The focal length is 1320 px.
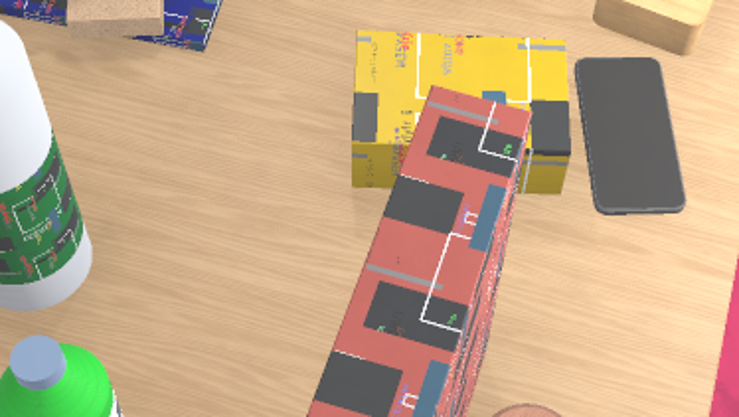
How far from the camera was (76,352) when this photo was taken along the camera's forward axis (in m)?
0.84

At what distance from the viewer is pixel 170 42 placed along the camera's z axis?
3.689 feet

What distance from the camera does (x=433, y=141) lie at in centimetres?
71.0

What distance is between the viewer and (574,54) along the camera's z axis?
1.13 meters

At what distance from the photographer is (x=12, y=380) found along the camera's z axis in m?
0.81

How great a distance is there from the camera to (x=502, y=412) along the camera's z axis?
32.40 inches

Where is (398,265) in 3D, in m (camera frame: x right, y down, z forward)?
(0.015, 0.029, 0.669)

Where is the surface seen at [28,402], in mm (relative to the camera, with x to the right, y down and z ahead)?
(-203, 116, 807)

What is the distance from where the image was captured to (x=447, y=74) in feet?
3.41

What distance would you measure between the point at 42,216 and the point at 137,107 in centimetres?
20.6

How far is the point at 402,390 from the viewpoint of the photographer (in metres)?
0.63

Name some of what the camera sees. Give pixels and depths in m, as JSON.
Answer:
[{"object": "box", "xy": [463, 68], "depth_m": 1.042}]
